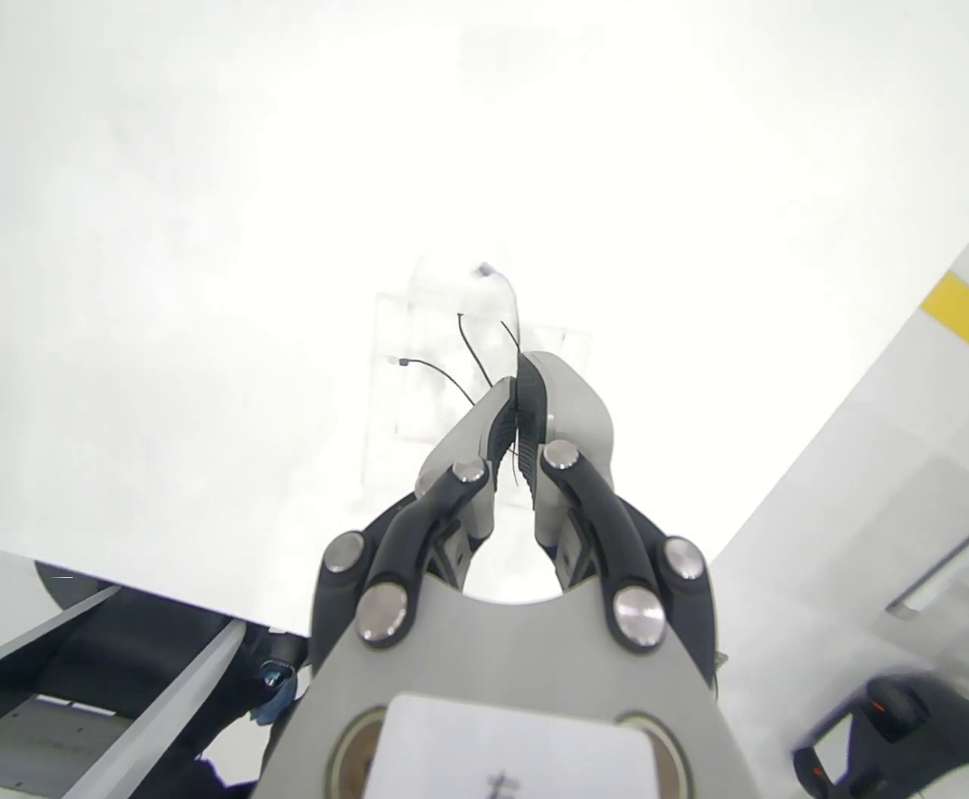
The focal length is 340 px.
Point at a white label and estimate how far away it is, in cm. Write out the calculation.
Pixel: (515, 745)
Endpoints: (377, 746), (653, 746)
Size in pixels = 653 − 377 = 276 px
Real size ≈ 3.5 cm
Distance = focal length × real size ÷ size in pixels = 340 × 3.5 ÷ 276 = 4.3 cm
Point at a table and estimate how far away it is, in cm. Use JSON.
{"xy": [227, 225], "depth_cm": 16.3}
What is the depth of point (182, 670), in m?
0.53
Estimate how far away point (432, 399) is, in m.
0.19
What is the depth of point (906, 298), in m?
0.19
